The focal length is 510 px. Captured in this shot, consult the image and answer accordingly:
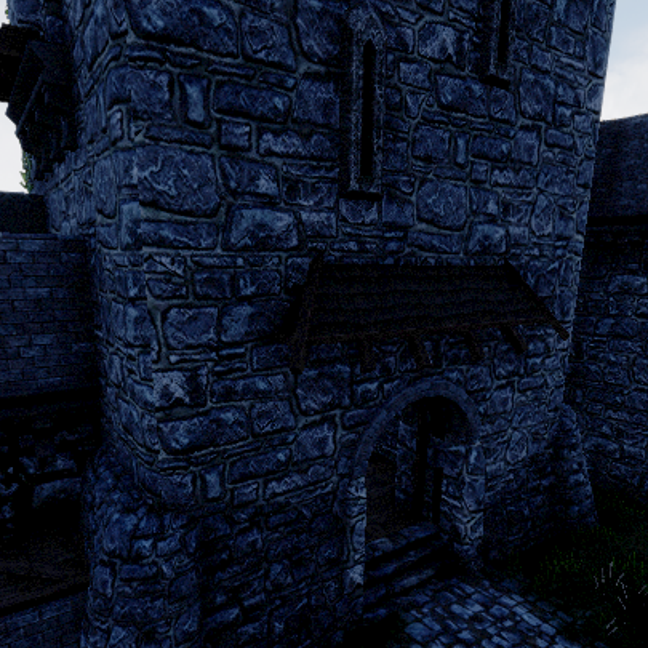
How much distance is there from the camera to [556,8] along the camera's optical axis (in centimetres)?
1015

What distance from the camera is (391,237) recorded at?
336 inches

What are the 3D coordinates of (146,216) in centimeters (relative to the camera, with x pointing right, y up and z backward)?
(-214, 124, -644)

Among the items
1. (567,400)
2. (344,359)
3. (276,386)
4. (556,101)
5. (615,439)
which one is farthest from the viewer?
(567,400)

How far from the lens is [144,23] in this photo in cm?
624

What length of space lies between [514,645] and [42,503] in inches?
349

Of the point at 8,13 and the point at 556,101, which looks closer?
the point at 556,101

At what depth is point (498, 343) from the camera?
411 inches

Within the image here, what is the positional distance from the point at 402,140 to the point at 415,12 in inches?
69.3

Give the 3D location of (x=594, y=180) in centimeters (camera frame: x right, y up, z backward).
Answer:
(774, 398, -1534)

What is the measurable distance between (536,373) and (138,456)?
8.54 meters

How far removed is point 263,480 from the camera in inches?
300

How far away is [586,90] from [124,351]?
10.2m

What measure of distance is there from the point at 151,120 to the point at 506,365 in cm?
795

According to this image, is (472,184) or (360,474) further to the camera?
(472,184)

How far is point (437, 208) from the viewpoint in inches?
356

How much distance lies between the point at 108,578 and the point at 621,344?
15.0 meters

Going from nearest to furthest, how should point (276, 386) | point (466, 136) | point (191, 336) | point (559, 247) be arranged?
1. point (191, 336)
2. point (276, 386)
3. point (466, 136)
4. point (559, 247)

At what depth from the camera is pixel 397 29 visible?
26.8 ft

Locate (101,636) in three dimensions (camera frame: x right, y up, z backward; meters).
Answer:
(-2.94, -4.13, -6.26)

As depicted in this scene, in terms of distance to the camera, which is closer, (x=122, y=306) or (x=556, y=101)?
(x=122, y=306)

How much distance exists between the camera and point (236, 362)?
7.18 metres

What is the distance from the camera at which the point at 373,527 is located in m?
11.1
